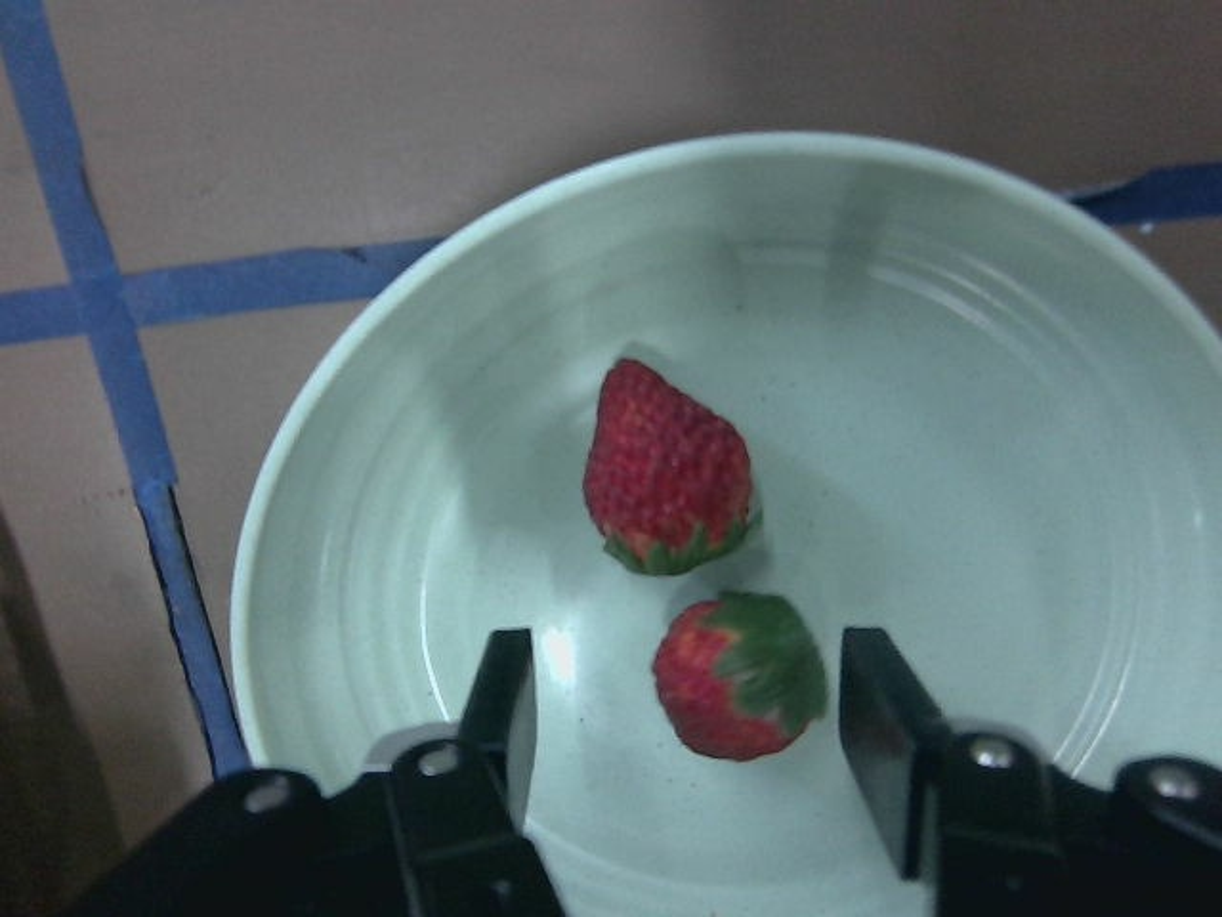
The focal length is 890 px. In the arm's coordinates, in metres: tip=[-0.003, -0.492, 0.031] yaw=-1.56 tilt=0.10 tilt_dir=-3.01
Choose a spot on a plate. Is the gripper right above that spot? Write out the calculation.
Plate: pixel (993, 383)
Where the gripper would land: (689, 661)
Error right in the picture ~ 0.057 m
Error up in the picture ~ 0.047 m
Picture right, in the arm's axes = (cos(yaw), sin(yaw)) = (cos(-1.56), sin(-1.56)) = (0.011, -1.000)
Picture up, in the arm's axes = (-sin(yaw), cos(yaw)) = (1.000, 0.011)
Move = error right * picture right + error up * picture up = 0.057 * (0.011, -1.000) + 0.047 * (1.000, 0.011) = (0.048, -0.056) m
Target = tip + move = (-0.003, -0.492) + (0.048, -0.056) = (0.045, -0.548) m
Length of the move = sqrt(0.048**2 + (-0.056)**2) = 0.074 m
Lined up (within 0.02 m)? 0.074 >= 0.02, so no
